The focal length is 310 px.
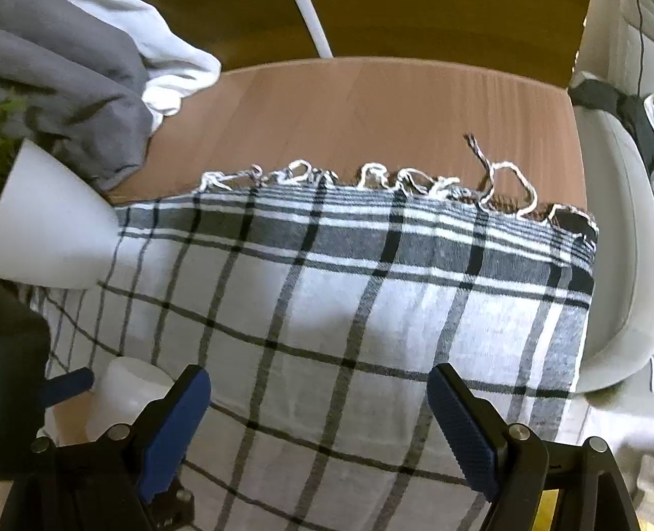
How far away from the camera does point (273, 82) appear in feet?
0.966

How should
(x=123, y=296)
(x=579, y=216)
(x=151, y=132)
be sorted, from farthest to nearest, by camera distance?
(x=151, y=132) > (x=123, y=296) > (x=579, y=216)

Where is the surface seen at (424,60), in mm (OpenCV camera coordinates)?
(96, -201, 247)

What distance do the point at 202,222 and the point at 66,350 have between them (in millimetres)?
257

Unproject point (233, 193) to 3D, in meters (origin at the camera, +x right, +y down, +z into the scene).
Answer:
(-0.075, -0.059, 0.242)

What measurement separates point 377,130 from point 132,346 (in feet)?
0.934

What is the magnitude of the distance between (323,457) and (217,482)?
89 mm

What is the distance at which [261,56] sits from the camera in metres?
0.302

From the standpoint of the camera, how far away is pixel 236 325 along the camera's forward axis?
0.697 feet

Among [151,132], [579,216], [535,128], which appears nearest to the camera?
[579,216]

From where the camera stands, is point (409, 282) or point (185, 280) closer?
point (409, 282)

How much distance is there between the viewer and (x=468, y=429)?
0.074m

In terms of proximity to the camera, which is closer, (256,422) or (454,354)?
(454,354)

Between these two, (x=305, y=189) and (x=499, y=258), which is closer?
(x=499, y=258)

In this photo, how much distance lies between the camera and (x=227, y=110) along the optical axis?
0.990 ft

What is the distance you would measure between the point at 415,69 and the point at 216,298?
27.1cm

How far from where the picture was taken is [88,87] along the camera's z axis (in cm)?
21.5

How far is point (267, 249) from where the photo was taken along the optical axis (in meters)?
0.224

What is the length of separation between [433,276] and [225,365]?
154 millimetres

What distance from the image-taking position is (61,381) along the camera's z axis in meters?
0.144

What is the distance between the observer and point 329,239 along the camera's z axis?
0.210 m

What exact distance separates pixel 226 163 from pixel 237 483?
271mm

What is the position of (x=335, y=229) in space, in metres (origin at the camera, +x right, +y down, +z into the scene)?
(0.006, -0.024, 0.212)
